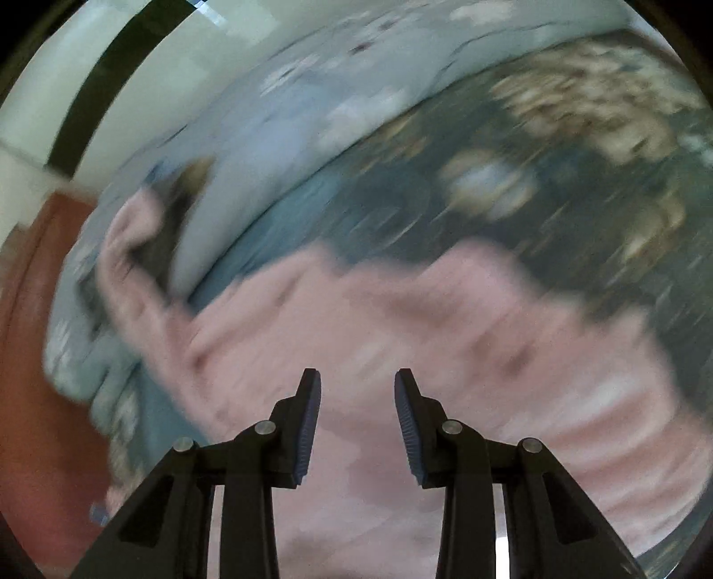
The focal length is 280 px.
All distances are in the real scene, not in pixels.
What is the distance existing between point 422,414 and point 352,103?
34.5cm

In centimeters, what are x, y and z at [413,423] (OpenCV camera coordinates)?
(2.0, 4.1, 8.6)

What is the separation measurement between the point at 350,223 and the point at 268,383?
0.573ft

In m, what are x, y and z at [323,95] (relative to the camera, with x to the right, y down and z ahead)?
(-0.043, -0.290, 0.301)

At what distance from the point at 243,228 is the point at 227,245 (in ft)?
0.124

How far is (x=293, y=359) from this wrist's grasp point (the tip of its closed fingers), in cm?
11.9

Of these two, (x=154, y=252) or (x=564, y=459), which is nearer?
(x=564, y=459)

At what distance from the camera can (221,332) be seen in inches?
11.77

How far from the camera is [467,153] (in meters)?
0.218

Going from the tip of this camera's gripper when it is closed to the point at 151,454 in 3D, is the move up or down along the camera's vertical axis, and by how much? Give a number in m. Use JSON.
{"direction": "down", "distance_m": 0.272}

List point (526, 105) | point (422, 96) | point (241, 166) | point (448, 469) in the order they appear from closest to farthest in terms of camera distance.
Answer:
point (448, 469) < point (526, 105) < point (422, 96) < point (241, 166)

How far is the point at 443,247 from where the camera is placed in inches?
8.14

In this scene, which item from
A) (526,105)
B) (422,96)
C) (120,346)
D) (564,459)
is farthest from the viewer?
(120,346)

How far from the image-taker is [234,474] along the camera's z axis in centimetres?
5.7

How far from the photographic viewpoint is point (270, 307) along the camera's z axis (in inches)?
10.28

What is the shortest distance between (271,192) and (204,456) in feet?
1.093

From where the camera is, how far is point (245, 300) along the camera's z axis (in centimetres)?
27.8

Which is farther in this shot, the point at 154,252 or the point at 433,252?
the point at 154,252

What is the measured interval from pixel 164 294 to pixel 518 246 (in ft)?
1.597

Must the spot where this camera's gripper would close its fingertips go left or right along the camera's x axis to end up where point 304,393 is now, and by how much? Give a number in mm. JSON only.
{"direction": "left", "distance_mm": 20}

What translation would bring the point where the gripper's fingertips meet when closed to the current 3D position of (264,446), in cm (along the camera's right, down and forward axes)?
(-2.8, 0.6, -5.9)

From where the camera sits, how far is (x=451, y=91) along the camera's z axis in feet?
0.821

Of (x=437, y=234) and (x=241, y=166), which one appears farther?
(x=241, y=166)

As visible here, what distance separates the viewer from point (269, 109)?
1.292 ft

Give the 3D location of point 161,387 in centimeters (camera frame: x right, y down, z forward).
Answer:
(-35.8, 15.8, 39.9)

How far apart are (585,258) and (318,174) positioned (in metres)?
0.304

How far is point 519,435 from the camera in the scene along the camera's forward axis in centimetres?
13.2
